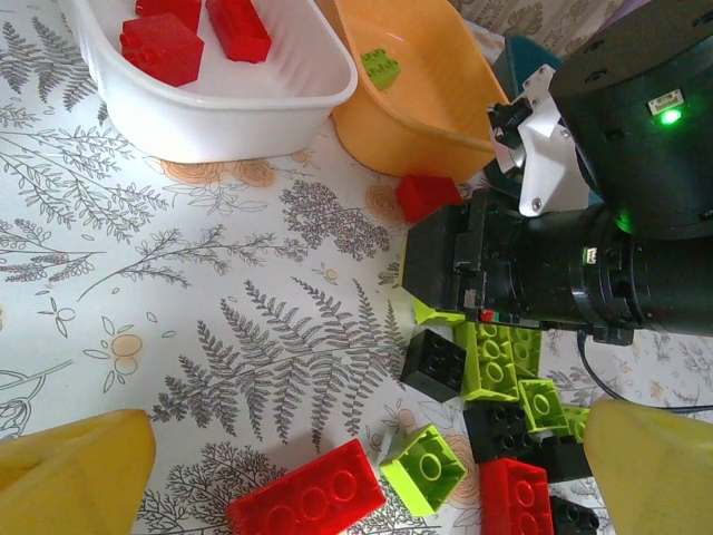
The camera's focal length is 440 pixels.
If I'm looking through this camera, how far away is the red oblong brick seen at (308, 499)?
18.9 cm

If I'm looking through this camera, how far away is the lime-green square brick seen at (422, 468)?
22.8 cm

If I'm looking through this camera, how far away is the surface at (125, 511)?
8.5 cm

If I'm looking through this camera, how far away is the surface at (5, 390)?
17.7 cm

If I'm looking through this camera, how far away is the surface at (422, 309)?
28.1 cm

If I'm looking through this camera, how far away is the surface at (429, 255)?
24.3 cm

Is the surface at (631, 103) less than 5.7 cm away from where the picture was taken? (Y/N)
N

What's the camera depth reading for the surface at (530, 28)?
70.1 cm

